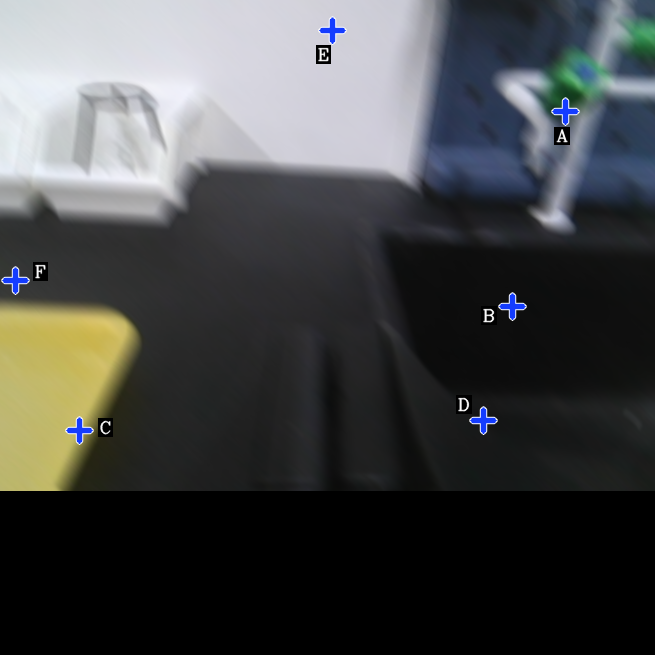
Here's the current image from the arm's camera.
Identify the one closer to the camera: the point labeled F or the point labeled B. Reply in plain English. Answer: The point labeled F sits closer.
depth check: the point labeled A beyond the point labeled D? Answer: No
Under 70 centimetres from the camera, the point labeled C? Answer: Yes
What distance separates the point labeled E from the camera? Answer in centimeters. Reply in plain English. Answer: I'd estimate 72.2 centimetres.
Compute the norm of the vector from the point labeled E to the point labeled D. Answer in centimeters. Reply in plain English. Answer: Estimated: 58.5 centimetres.
